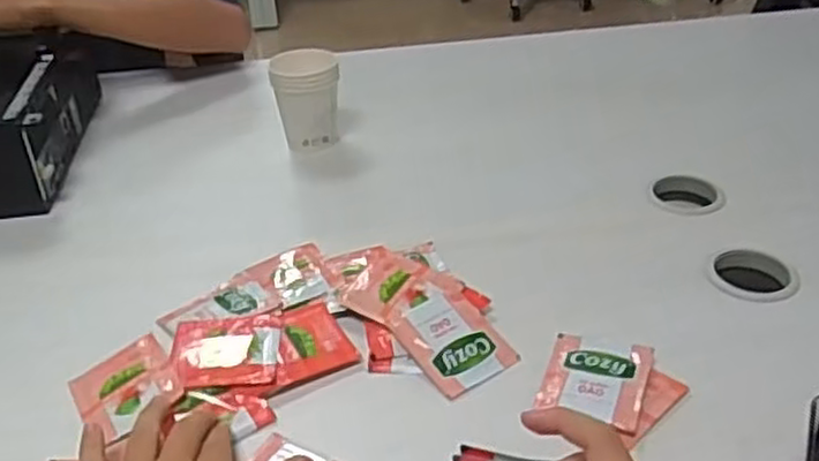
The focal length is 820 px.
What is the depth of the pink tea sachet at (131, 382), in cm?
54.7
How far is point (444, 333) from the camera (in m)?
0.569
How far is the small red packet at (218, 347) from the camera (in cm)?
56.4
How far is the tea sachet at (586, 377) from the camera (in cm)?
53.8
